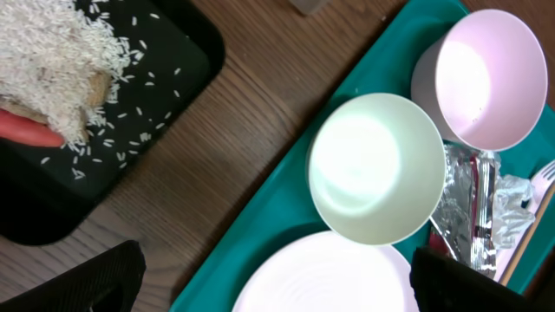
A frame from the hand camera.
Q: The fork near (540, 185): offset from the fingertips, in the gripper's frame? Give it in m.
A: In the end effector's own frame, reaching the fork near (540, 185) takes a move of 0.295 m right, 0.094 m down and 0.198 m forward.
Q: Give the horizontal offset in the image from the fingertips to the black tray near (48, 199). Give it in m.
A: Taken left-right from the claw, the black tray near (48, 199) is located 0.169 m left.
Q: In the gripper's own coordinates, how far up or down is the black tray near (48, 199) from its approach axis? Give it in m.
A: The up/down offset of the black tray near (48, 199) from the tool axis, in the tool frame, is 0.047 m down.
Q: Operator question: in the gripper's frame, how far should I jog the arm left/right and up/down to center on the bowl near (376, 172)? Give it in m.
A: The in-plane displacement from the gripper axis to the bowl near (376, 172) amounts to 0.091 m right and 0.055 m down.
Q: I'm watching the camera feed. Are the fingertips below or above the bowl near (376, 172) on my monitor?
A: In the picture, the fingertips are below the bowl near (376, 172).
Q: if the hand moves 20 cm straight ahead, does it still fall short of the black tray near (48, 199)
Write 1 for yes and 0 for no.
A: 0
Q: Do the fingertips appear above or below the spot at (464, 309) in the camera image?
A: The fingertips appear above the spot at (464, 309) in the camera image.
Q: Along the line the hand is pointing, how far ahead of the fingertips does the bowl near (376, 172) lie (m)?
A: The axial distance from the jaws to the bowl near (376, 172) is 0.156 m.
